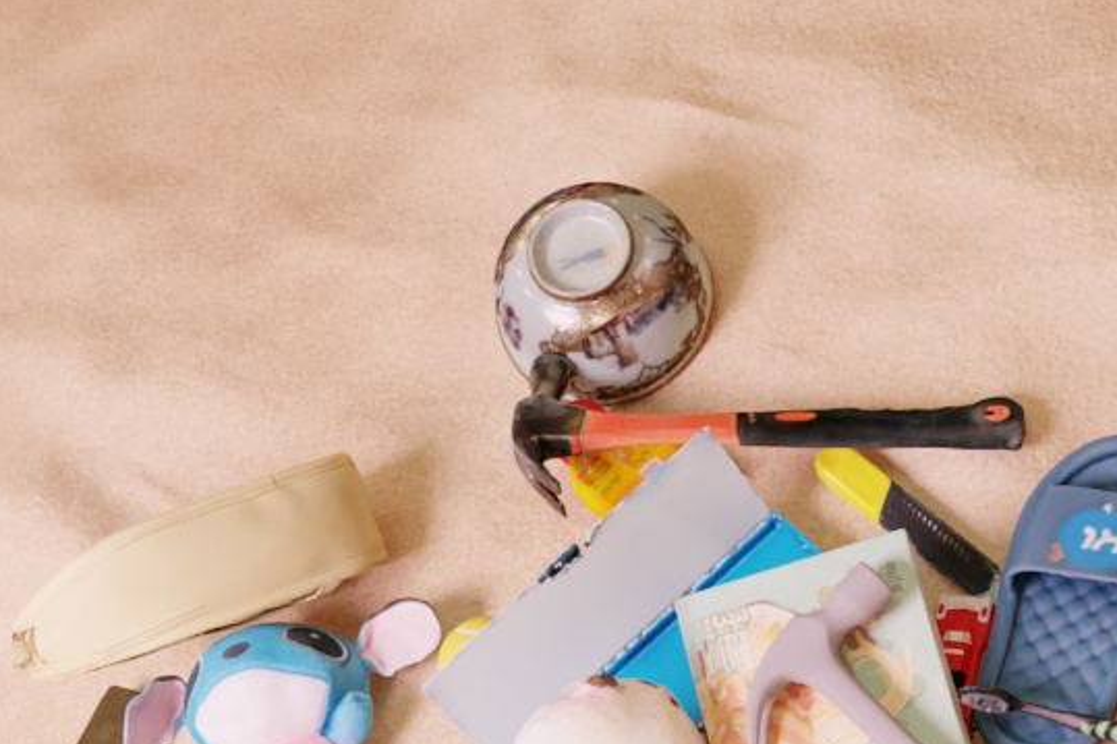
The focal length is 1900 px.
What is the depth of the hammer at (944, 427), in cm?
122.2
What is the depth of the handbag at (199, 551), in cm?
129.2
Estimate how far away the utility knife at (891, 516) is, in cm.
118.5
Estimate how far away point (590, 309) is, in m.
1.265
